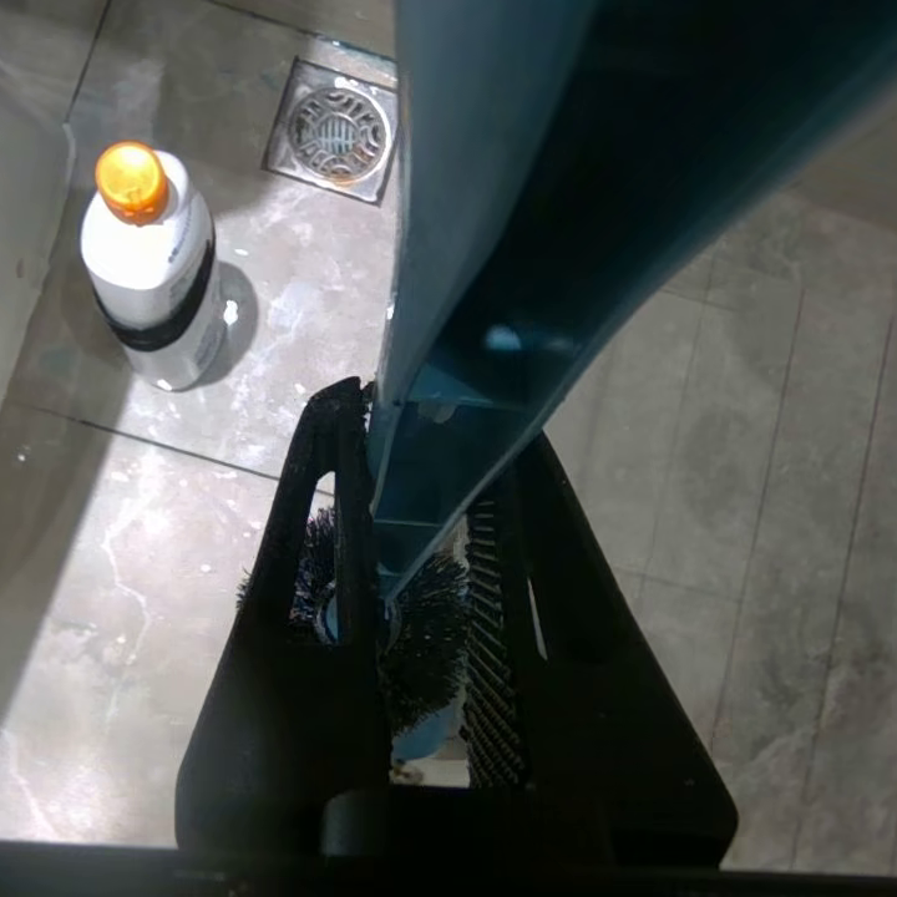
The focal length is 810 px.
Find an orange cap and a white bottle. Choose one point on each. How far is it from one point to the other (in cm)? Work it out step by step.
Orange cap: at (131, 182), depth ~ 34.8 cm
White bottle: at (148, 241), depth ~ 37.8 cm
Gap across the image ~ 1.8 cm
Depth gap = 37.8 - 34.8 = 3.0 cm
Total distance = sqrt(gap across the image**2 + depth gap**2) = sqrt(1.8**2 + 3.0**2) = 3.5 cm
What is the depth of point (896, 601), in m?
0.64
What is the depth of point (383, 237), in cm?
65.6
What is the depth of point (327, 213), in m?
0.65
